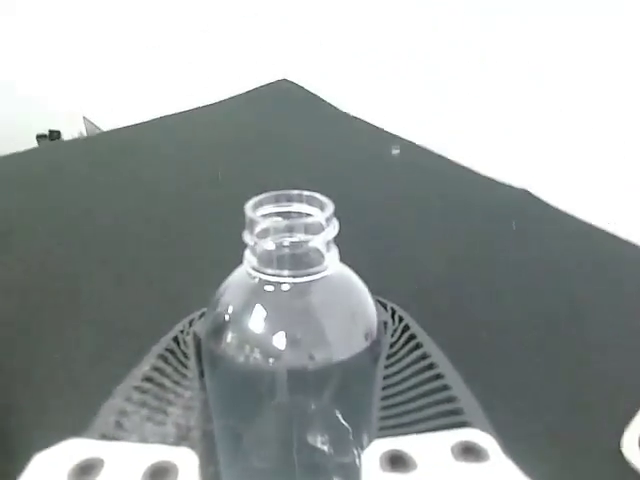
please estimate depth for point x=466, y=19
Measure in m. 0.377 m from the camera.
What depth would a depth sensor at the camera report for point x=542, y=44? Measure in m. Roughly 0.353 m.
Say whether point x=511, y=69 is located less than 0.7 m from the camera that shot this. yep
Between point x=511, y=69 and point x=516, y=61, how far is it? Measure in m. The distance is about 0.007 m.
From where this photo was taken, how far away is point x=558, y=91? Measure in m. That's 0.360 m.
